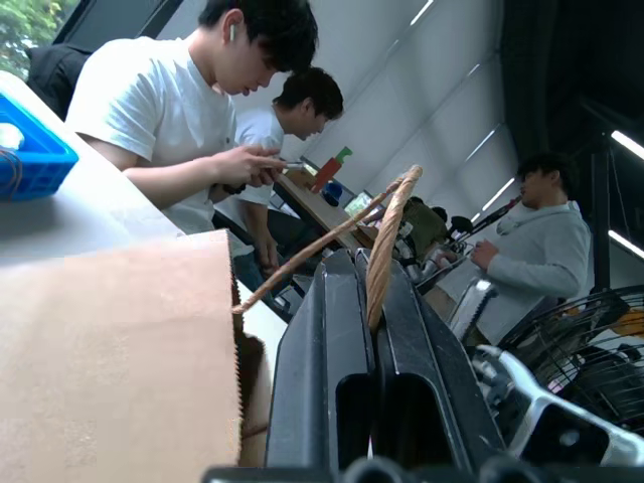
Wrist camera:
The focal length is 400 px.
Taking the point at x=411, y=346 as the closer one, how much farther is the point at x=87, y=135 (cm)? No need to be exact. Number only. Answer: 64
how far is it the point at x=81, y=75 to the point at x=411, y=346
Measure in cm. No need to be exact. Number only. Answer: 91
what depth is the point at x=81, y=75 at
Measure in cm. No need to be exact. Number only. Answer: 76
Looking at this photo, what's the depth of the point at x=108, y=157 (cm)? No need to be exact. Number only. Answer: 71
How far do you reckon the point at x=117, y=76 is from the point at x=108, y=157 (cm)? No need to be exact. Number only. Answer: 16
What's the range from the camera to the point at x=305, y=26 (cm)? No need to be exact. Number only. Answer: 84
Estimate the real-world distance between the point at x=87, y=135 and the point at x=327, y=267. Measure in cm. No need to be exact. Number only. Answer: 78
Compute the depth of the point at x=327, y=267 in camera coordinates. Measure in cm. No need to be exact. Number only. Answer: 8
